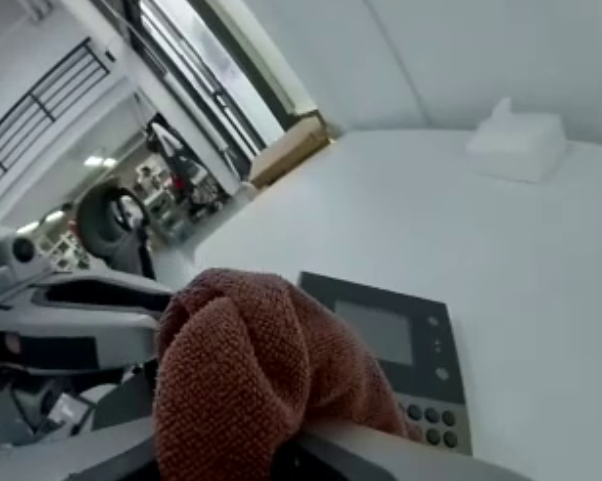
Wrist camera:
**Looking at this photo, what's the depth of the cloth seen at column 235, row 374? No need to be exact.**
Roughly 63 mm.

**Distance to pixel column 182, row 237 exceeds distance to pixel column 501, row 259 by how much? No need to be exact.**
That's about 3375 mm.

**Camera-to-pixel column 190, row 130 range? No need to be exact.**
Looks like 3451 mm.

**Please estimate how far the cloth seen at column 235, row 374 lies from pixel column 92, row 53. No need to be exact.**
Best guess: 5327 mm.

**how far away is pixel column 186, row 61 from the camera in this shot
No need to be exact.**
Somewhere near 2085 mm.

